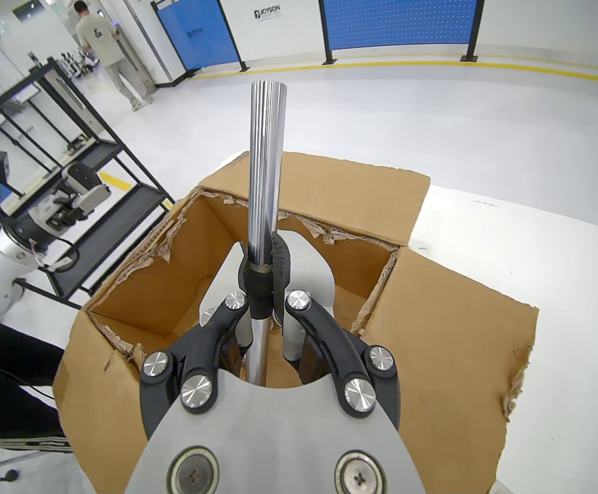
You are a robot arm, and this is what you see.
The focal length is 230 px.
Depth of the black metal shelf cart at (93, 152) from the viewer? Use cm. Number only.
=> 107
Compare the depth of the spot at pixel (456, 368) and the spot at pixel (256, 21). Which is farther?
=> spot at pixel (256, 21)
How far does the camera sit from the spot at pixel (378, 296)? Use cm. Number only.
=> 20
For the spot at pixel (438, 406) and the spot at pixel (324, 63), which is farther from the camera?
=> spot at pixel (324, 63)
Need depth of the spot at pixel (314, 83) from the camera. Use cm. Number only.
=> 231
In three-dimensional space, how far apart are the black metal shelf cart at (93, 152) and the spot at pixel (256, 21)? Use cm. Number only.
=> 279
